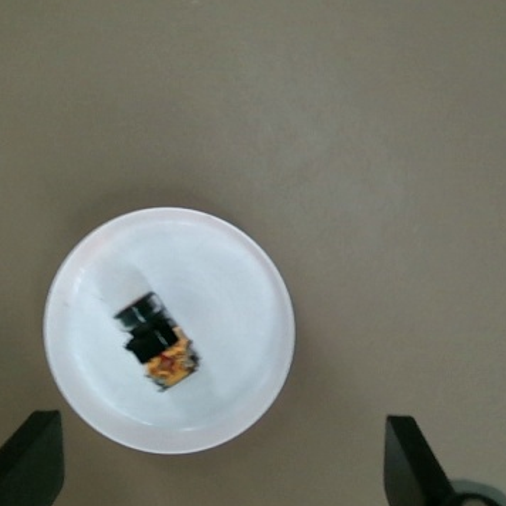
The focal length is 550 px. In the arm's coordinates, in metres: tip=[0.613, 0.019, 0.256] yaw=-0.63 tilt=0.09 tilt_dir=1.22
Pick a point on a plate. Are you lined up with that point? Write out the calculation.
Plate: at (222, 289)
Going straight down, the gripper lands at: (255, 296)
Offset right in the picture ≈ -0.026 m
Offset up in the picture ≈ 0.006 m
Picture right, in the arm's axes = (cos(yaw), sin(yaw)) = (cos(-0.63), sin(-0.63)) = (0.808, -0.589)
Picture up, in the arm's axes = (-sin(yaw), cos(yaw)) = (0.589, 0.808)
Move = offset right · picture right + offset up · picture up = -0.026 · (0.808, -0.589) + 0.006 · (0.589, 0.808) = (-0.017, 0.020) m
Goal = tip + move = (0.613, 0.019) + (-0.017, 0.020) = (0.596, 0.039) m
Length of the move = √((-0.017)² + 0.020²) = 0.026 m
Lined up (within 0.02 m)? 0.026 ≥ 0.02, so no
